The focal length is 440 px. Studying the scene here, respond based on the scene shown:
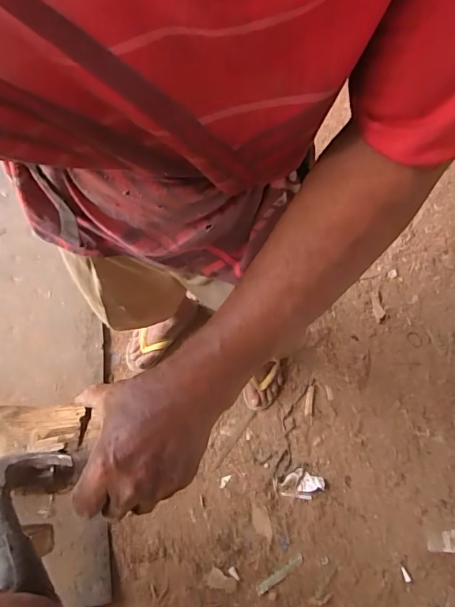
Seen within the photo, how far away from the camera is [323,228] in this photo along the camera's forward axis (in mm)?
298

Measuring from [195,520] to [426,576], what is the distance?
23.88 inches

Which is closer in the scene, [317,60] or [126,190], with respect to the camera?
[317,60]

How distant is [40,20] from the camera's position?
0.693 ft

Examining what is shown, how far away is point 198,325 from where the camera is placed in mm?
1278

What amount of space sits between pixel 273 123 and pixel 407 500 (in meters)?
1.14

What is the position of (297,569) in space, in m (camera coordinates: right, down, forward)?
(0.176, 0.670, 1.053)

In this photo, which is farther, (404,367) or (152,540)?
(404,367)

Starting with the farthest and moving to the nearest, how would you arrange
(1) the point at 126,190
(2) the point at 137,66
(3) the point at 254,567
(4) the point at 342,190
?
(3) the point at 254,567, (1) the point at 126,190, (4) the point at 342,190, (2) the point at 137,66

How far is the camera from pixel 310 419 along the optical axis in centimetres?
117.7

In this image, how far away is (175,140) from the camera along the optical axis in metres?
0.29

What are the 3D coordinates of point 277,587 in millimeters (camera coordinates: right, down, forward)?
(124, 708, 1040)

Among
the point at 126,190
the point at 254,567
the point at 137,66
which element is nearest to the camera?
the point at 137,66

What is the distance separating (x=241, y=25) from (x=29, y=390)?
1.11 m

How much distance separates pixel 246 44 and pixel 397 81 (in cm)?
8.6

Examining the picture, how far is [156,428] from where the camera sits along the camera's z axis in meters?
0.32

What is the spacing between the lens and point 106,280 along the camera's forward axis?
66.5 cm

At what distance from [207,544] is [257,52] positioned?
1.10 m

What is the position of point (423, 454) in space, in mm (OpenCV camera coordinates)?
(532, 411, 1149)

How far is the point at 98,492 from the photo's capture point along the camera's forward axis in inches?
12.74

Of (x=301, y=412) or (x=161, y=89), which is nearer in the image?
(x=161, y=89)

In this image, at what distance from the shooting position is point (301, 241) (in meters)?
0.30

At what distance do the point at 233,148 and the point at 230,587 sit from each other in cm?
108.4
